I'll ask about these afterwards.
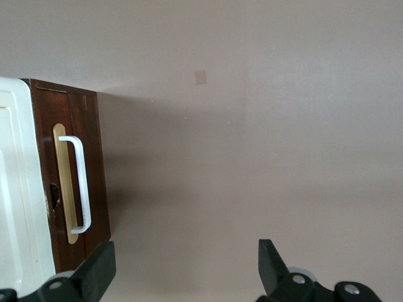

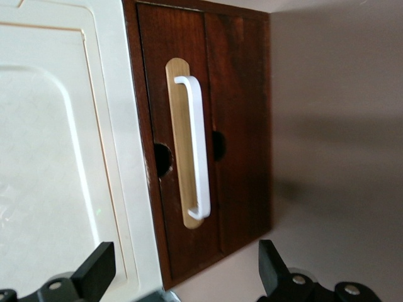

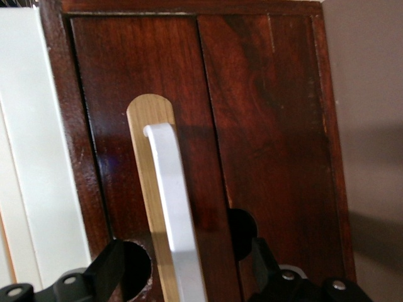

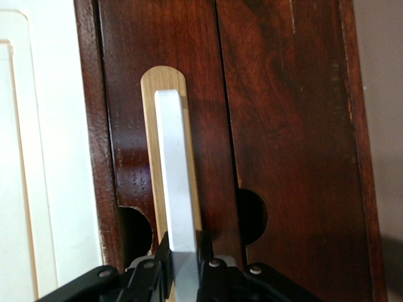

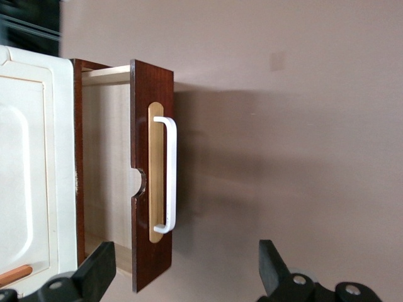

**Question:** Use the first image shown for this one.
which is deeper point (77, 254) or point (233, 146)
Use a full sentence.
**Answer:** In terms of distance to the camera, between point (77, 254) and point (233, 146) the larger belongs to point (233, 146).

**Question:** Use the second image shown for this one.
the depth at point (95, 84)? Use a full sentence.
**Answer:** Looking through the camera, point (95, 84) is about 22.9 cm away.

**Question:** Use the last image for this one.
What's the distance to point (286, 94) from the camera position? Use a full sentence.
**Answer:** From the lens, point (286, 94) is about 38.2 cm away.

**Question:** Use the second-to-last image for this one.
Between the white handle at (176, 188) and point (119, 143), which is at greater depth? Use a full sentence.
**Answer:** Between the white handle at (176, 188) and point (119, 143), the one lying at greater depth is point (119, 143).

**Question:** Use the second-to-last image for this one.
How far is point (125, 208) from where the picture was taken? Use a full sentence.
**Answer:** From where the picture was taken, point (125, 208) is about 16.3 cm away.

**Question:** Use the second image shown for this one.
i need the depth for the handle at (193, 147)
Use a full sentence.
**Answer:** The camera is separated from the handle at (193, 147) by 26.8 cm.

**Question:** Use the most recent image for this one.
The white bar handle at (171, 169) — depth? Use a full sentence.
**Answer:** In camera coordinates, the white bar handle at (171, 169) has a depth of 34.6 cm.

